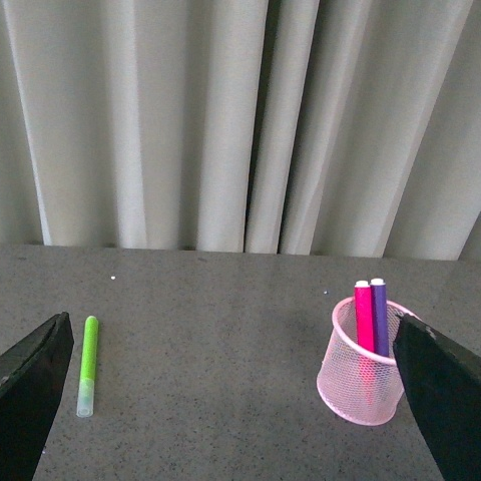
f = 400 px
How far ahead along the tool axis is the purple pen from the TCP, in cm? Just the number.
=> 22.7
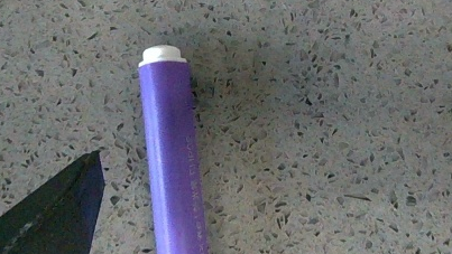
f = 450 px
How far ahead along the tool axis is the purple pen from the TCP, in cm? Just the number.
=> 2.4
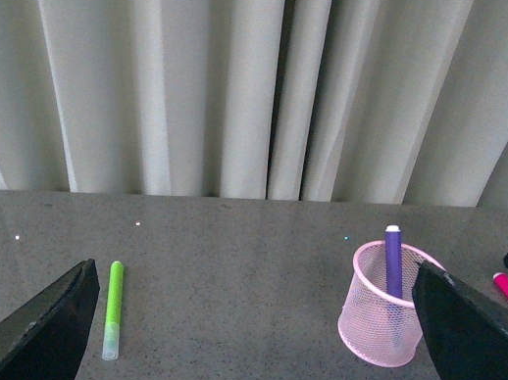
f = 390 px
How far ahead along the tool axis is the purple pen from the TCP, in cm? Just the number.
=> 24.4
